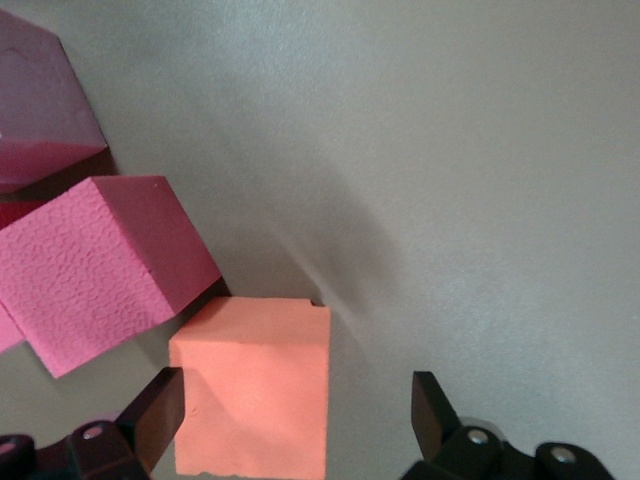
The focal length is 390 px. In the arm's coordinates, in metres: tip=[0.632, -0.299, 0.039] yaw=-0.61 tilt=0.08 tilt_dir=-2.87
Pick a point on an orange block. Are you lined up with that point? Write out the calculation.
Orange block: pixel (252, 355)
Going straight down, the gripper lands at: (298, 390)
Offset right in the picture ≈ -0.015 m
Offset up in the picture ≈ 0.022 m
Picture right, in the arm's axes = (cos(yaw), sin(yaw)) = (cos(-0.61), sin(-0.61)) = (0.820, -0.573)
Picture up, in the arm's axes = (-sin(yaw), cos(yaw)) = (0.573, 0.820)
Move = offset right · picture right + offset up · picture up = -0.015 · (0.820, -0.573) + 0.022 · (0.573, 0.820) = (0.000, 0.027) m
New position = tip + move = (0.632, -0.299) + (0.000, 0.027) = (0.632, -0.272) m
Distance to move = √(0.000² + 0.027²) = 0.027 m
Lined up (within 0.02 m)? 0.027 ≥ 0.02, so no
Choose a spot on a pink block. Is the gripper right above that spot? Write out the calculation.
Pink block: pixel (110, 259)
Going straight down, the gripper lands at: (298, 390)
Offset right in the picture ≈ -0.068 m
Offset up in the picture ≈ 0.060 m
Picture right, in the arm's axes = (cos(yaw), sin(yaw)) = (cos(-0.61), sin(-0.61)) = (0.820, -0.573)
Picture up, in the arm's axes = (-sin(yaw), cos(yaw)) = (0.573, 0.820)
Move = offset right · picture right + offset up · picture up = -0.068 · (0.820, -0.573) + 0.060 · (0.573, 0.820) = (-0.021, 0.088) m
New position = tip + move = (0.632, -0.299) + (-0.021, 0.088) = (0.611, -0.211) m
Distance to move = √((-0.021)² + 0.088²) = 0.090 m
Lined up (within 0.02 m)? 0.090 ≥ 0.02, so no
